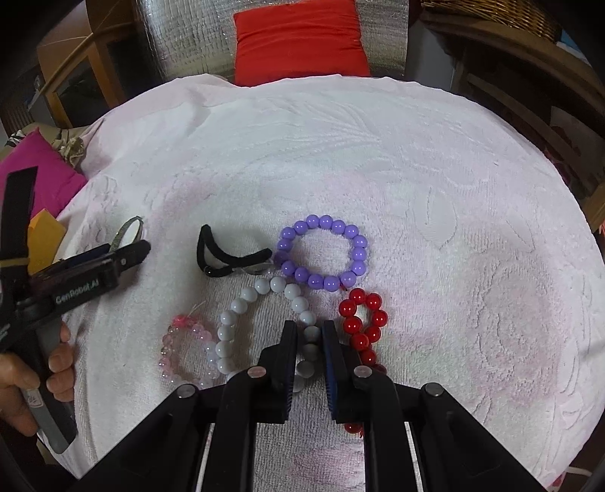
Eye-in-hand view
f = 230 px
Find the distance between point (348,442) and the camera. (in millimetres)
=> That's 92 millimetres.
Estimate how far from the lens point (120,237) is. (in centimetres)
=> Close to 19.1 centimetres.
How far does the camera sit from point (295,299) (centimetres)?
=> Roughly 12.9 centimetres from the viewpoint.
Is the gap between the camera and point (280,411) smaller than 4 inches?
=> yes
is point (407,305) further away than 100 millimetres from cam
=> yes
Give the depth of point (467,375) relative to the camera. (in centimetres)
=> 9.9 centimetres from the camera.
